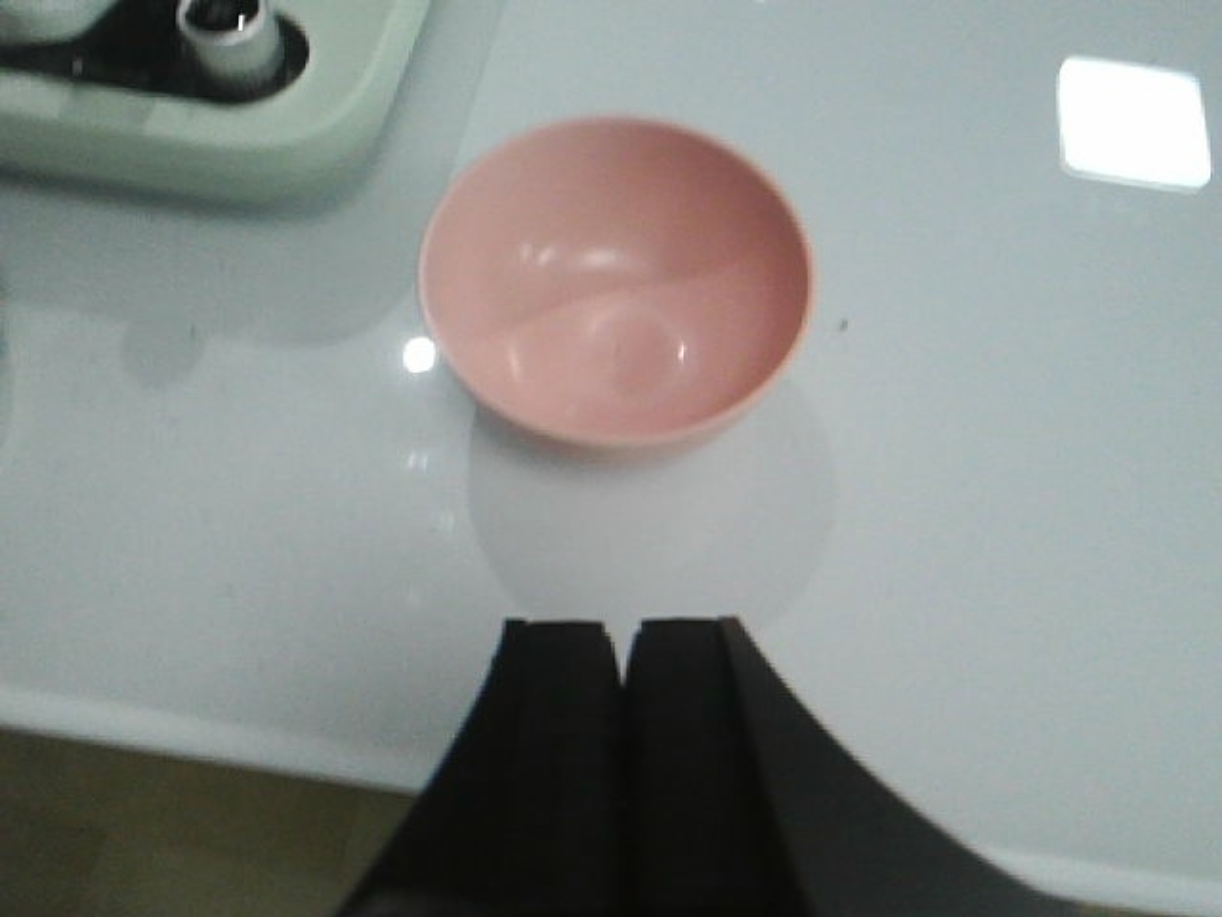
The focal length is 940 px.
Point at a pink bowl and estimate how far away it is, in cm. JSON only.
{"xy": [617, 276], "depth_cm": 37.7}
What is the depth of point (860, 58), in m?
0.46
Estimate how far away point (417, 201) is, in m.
0.41
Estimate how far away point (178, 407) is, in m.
0.35
